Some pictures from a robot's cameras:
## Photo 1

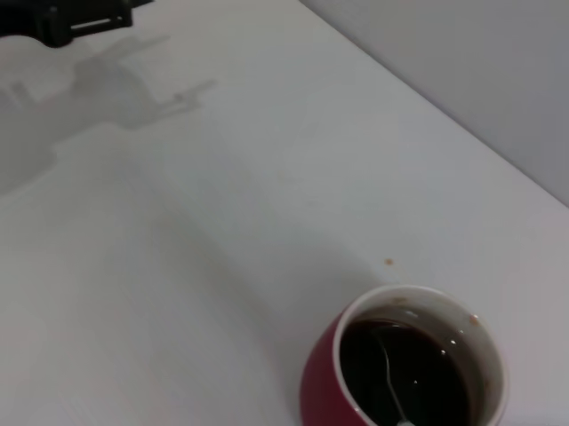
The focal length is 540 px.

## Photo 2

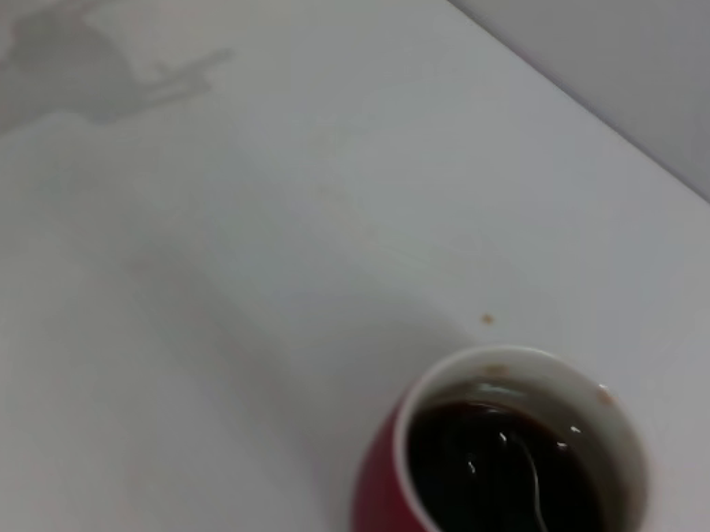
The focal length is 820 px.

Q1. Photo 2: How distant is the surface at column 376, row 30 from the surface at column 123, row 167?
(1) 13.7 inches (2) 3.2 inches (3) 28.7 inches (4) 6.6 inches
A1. (4) 6.6 inches

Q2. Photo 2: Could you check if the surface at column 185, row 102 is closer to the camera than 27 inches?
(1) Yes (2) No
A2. (1) Yes

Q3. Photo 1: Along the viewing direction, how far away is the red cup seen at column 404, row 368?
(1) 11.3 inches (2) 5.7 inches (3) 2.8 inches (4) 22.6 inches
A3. (1) 11.3 inches

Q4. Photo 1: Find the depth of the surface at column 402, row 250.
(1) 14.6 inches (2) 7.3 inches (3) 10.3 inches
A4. (1) 14.6 inches

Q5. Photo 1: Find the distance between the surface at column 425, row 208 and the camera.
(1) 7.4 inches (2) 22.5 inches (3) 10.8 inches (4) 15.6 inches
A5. (4) 15.6 inches

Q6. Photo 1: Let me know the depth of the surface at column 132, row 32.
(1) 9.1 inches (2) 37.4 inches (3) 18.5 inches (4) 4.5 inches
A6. (3) 18.5 inches

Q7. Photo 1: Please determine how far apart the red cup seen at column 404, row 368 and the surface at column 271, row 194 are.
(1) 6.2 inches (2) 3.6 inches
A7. (1) 6.2 inches

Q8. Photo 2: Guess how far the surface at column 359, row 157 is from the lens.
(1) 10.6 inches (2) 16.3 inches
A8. (2) 16.3 inches

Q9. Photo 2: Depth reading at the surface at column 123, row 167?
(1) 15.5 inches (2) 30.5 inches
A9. (1) 15.5 inches

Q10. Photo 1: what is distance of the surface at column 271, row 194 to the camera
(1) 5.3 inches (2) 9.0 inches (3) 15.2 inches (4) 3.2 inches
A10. (3) 15.2 inches

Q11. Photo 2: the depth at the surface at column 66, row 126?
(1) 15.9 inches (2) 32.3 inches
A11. (1) 15.9 inches

